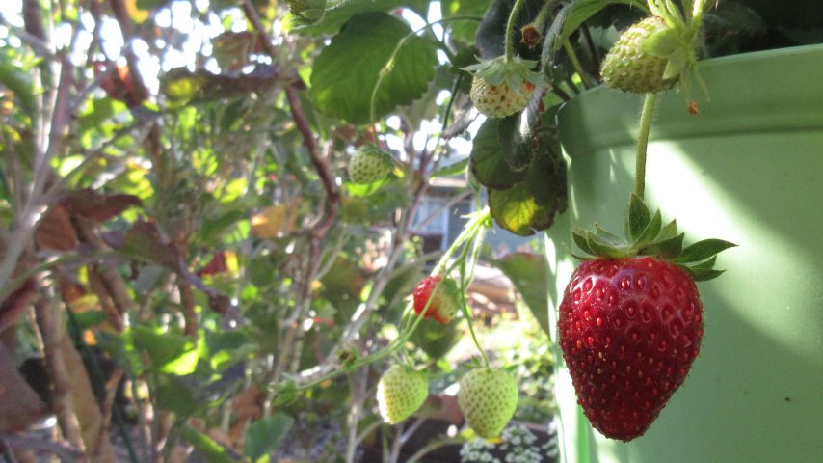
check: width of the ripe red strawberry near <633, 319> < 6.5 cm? yes
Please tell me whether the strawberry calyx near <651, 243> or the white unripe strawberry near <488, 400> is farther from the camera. white unripe strawberry
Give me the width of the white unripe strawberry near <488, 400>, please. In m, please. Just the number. 0.017
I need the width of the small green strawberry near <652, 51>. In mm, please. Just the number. 14
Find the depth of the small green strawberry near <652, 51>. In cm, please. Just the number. 13.8
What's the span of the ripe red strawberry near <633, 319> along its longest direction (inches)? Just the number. 1.6
